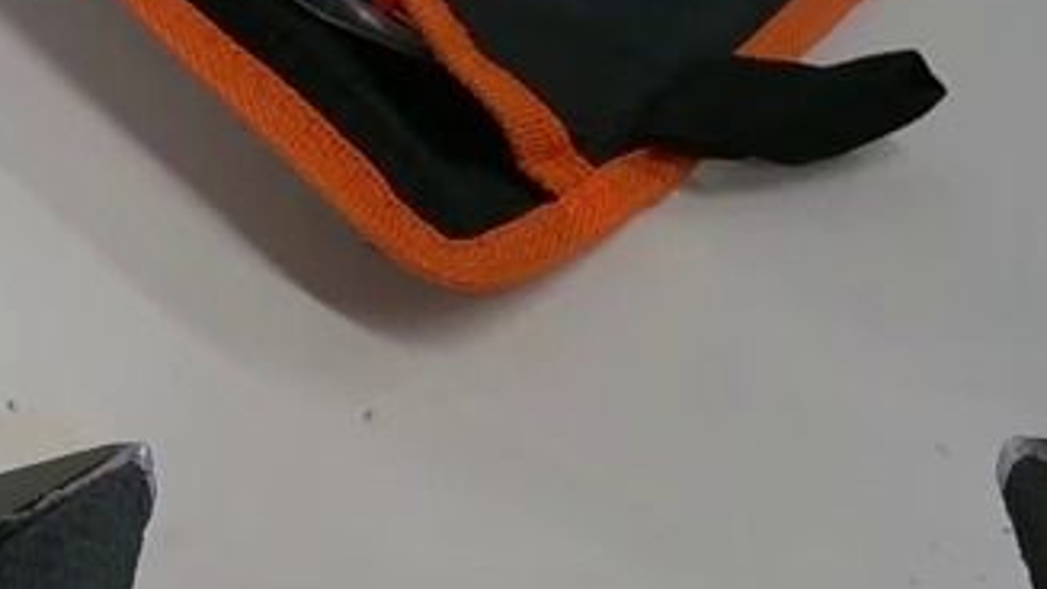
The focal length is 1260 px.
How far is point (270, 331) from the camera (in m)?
0.163
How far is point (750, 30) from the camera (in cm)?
21.5
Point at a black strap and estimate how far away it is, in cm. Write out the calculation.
Location: (725, 107)
Endpoints: (787, 62), (791, 165)
Size in pixels = √((791 − 787)² + (165 − 62)²) = 103 px
Physical size ≈ 1.7 cm
Distance = focal length × physical size ÷ size in pixels = 1260 × 1.7 ÷ 103 = 20.8 cm
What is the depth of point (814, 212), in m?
0.200
